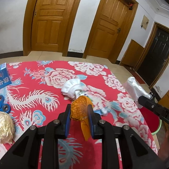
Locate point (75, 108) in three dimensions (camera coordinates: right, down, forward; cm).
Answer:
(-1.3, 3.3, 11.0)

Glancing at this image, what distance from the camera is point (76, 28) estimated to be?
1.253 metres

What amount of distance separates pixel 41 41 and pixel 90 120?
1931 millimetres

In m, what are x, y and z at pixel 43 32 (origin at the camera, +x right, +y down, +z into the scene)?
(-0.865, -1.125, 1.297)

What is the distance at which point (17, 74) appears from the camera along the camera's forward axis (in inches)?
8.48

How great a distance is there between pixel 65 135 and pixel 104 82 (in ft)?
0.905

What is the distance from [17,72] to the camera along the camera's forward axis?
220mm

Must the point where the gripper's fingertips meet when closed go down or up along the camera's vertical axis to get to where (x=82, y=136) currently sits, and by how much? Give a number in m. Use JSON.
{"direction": "down", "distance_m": 0.075}

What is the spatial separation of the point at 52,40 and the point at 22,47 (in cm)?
69.4

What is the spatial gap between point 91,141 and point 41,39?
6.336 feet

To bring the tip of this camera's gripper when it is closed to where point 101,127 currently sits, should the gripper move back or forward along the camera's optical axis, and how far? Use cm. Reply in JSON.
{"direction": "back", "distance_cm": 5.9}

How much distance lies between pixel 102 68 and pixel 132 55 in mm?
2256

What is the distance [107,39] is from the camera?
1.795 metres

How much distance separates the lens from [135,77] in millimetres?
1985

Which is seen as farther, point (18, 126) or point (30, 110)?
point (30, 110)

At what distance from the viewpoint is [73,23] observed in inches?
45.67

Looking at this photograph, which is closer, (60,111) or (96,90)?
(60,111)

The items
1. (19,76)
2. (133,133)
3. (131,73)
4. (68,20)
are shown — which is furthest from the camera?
(131,73)

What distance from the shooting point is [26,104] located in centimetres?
15.7

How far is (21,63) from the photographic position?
265mm

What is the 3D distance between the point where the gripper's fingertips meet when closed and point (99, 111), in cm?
8.6

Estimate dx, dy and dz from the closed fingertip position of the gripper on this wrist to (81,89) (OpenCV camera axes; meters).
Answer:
(0.000, -0.025, 0.065)

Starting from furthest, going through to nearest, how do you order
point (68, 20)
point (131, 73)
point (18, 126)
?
point (131, 73)
point (68, 20)
point (18, 126)

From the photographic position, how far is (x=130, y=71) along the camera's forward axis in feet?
7.114

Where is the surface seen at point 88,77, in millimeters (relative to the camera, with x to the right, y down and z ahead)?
(16, -27, 308)

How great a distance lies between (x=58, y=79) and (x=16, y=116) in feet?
0.579

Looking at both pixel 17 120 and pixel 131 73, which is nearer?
pixel 17 120
